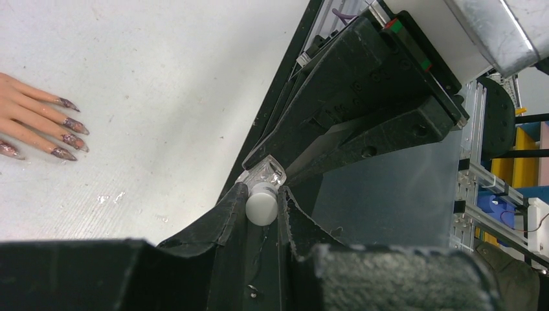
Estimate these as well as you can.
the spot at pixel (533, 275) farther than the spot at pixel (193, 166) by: 367 mm
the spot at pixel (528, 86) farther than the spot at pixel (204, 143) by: 1622 mm
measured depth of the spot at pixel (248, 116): 502 mm
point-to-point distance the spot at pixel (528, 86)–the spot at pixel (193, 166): 2679 mm
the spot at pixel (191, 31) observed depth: 489 mm
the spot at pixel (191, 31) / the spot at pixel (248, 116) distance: 178 mm
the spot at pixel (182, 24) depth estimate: 484 mm
